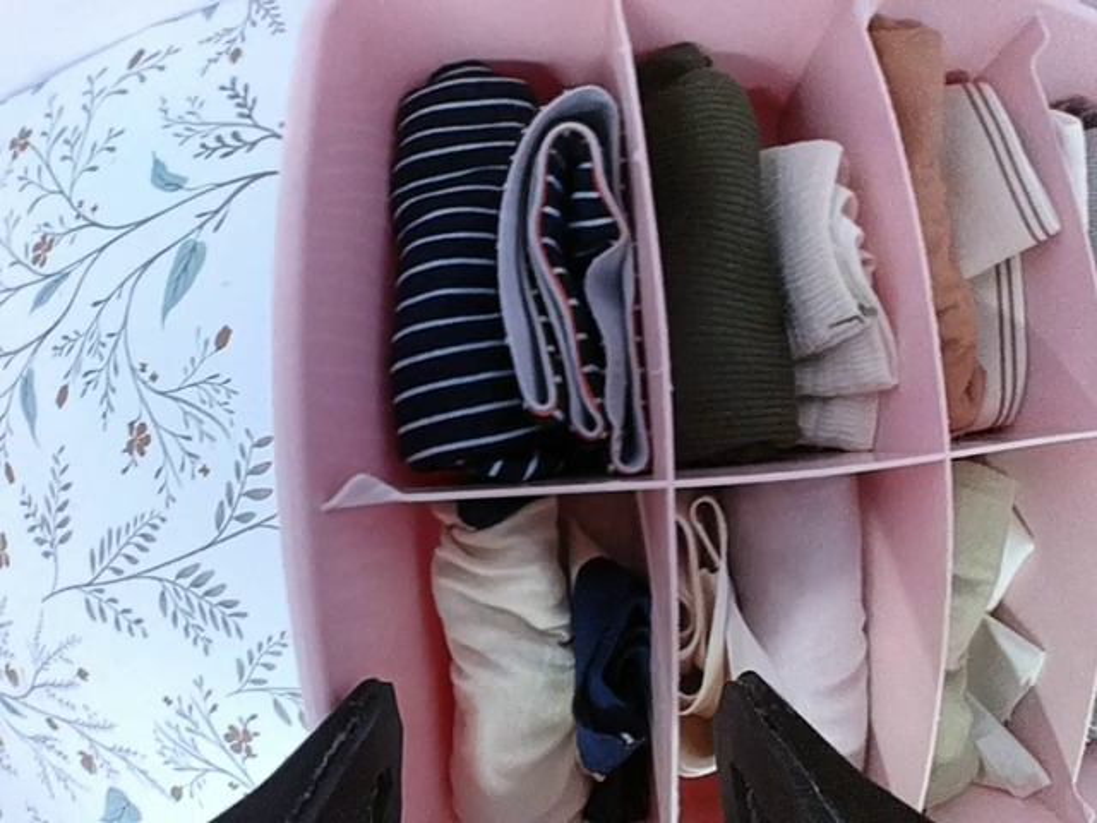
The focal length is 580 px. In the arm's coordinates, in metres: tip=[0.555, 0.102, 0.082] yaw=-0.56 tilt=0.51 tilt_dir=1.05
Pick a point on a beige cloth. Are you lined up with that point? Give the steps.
Beige cloth: pixel (909, 47)
Where the gripper would land: (561, 652)
Gap right in the picture ≈ 0.091 m
Gap up in the picture ≈ 0.141 m
Picture right, in the arm's axes = (cos(yaw), sin(yaw)) = (cos(-0.56), sin(-0.56)) = (0.847, -0.531)
Picture up, in the arm's axes = (-sin(yaw), cos(yaw)) = (0.531, 0.847)
Move = gap right × picture right + gap up × picture up = 0.091 × (0.847, -0.531) + 0.141 × (0.531, 0.847) = (0.152, 0.071) m
Goal = tip + move = (0.555, 0.102) + (0.152, 0.071) = (0.707, 0.173) m
Length of the move = √(0.152² + 0.071²) = 0.168 m
Lined up (within 0.02 m)? 0.168 ≥ 0.02, so no
